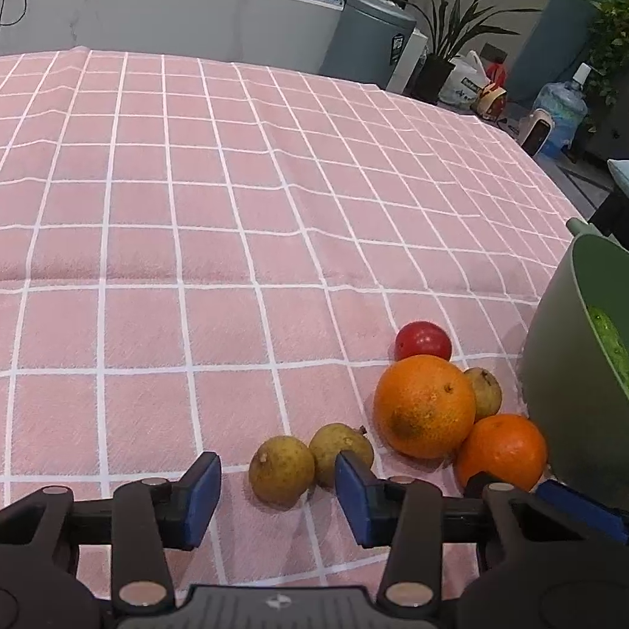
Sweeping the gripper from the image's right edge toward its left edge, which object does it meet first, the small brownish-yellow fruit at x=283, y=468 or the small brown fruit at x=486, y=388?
the small brown fruit
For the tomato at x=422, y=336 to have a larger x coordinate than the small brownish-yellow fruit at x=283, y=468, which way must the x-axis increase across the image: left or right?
right
